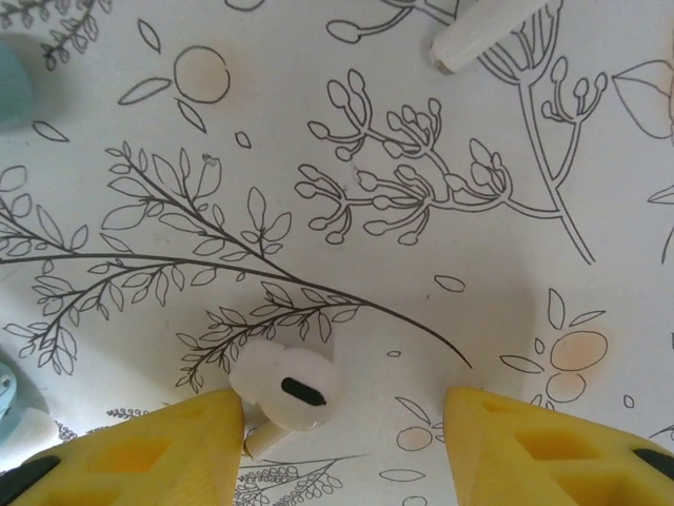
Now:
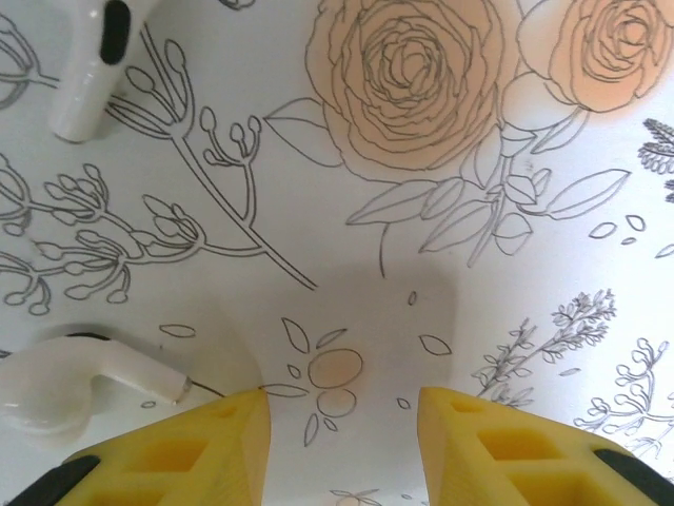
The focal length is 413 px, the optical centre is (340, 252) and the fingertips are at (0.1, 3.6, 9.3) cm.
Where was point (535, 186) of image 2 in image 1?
out of view
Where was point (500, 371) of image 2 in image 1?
out of view
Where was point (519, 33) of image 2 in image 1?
out of view
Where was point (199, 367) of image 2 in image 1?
[453, 324]
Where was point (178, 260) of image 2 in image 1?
[478, 211]
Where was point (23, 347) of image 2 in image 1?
[306, 273]
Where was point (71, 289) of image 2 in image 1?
[370, 223]
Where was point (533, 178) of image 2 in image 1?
out of view
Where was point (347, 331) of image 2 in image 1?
[604, 314]
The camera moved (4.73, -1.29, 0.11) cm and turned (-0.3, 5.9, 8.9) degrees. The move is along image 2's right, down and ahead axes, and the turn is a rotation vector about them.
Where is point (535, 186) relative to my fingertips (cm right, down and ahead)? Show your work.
Same point in image 1: out of view, so can't triangulate
Estimated depth ≈ 8.7 cm
Right of the camera = (x − centre x) × depth ÷ focal length = (535 − 340) × 8.7 ÷ 413 = 4.1 cm
Down from the camera = (y − centre y) × depth ÷ focal length = (186 − 252) × 8.7 ÷ 413 = -1.4 cm
Offset = (right, down, depth) − fingertips = (4.1, -1.4, 8.7) − (0.1, 3.6, 9.3) = (4.0, -5.0, -0.6) cm
Between the fingers? no
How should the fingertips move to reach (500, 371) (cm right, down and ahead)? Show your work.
Same point in image 1: out of view, so can't triangulate
Estimated depth ≈ 10.5 cm
Right of the camera = (x − centre x) × depth ÷ focal length = (500 − 340) × 10.5 ÷ 413 = 4.1 cm
Down from the camera = (y − centre y) × depth ÷ focal length = (371 − 252) × 10.5 ÷ 413 = 3.0 cm
Offset = (right, down, depth) − fingertips = (4.1, 3.0, 10.5) − (0.1, 3.6, 9.3) = (4.0, -0.6, 1.2) cm
Between the fingers? maybe
